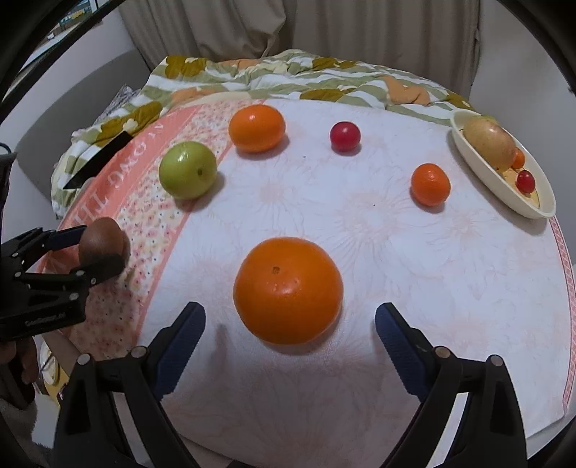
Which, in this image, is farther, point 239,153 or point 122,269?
point 239,153

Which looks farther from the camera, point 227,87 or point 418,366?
point 227,87

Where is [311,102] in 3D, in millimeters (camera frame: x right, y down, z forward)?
(32, -204, 267)

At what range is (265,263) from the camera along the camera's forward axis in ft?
0.341

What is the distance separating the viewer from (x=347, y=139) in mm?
189

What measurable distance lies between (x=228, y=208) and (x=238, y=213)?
0.012 meters

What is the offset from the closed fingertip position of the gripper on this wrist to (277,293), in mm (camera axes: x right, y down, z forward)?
(-6, -15, -33)

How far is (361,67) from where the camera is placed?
753 millimetres

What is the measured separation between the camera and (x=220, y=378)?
11.8 centimetres

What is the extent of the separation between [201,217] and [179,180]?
0.126 feet

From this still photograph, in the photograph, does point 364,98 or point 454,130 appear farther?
point 364,98

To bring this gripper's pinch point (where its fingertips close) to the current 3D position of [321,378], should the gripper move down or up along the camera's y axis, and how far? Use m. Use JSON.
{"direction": "down", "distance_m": 0.043}

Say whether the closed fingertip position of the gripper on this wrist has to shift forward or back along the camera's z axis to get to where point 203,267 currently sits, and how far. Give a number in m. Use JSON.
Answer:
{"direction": "forward", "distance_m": 0.029}

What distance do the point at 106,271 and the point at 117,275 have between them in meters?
0.037

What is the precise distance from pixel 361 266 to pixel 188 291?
4.99 inches

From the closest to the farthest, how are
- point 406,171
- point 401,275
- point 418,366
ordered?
point 418,366 → point 401,275 → point 406,171

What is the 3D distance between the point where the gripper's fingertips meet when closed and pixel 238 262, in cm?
5.3

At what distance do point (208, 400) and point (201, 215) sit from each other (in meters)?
0.147

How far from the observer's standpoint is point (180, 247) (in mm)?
169

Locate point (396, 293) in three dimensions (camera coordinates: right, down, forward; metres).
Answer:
(0.073, 0.033, 0.135)

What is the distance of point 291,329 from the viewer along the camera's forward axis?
96 mm

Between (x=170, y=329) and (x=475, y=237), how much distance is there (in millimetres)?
233

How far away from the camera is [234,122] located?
188 millimetres

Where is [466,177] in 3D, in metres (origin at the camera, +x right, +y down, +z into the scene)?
(0.200, -0.077, 0.180)

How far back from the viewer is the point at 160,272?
159mm

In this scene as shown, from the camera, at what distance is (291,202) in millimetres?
179

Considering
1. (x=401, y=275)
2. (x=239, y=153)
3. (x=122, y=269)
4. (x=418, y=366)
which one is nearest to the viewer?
(x=418, y=366)
